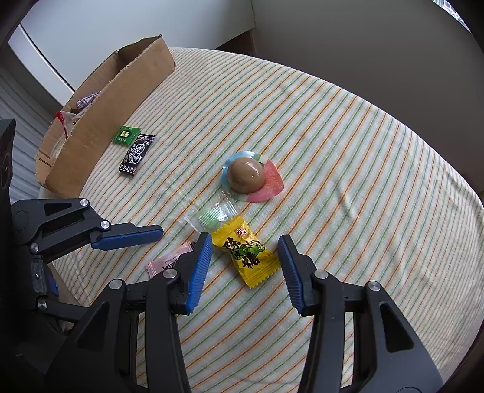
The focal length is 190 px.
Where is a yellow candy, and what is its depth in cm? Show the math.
Position in the image: (254, 262)
Endpoints: (232, 261), (258, 240)
Size in the image = √((258 - 232)² + (261 - 240)²) = 33 px
True size ≈ 2.1 cm
Depth = focal length · true size / size in the image = 190 · 2.1 / 33 = 12.1 cm
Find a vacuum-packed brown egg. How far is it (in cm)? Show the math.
Position in the image: (246, 178)
Endpoints: (227, 175), (264, 175)
Size in the image = 264 - 227 = 37 px
True size ≈ 2.6 cm
Depth = focal length · true size / size in the image = 190 · 2.6 / 37 = 13.4 cm
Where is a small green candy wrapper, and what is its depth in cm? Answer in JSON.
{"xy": [126, 134], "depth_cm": 18.4}
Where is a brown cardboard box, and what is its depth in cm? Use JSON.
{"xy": [132, 73], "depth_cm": 16.4}
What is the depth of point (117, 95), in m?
0.17
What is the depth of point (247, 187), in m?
0.12
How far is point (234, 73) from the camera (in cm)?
19.0
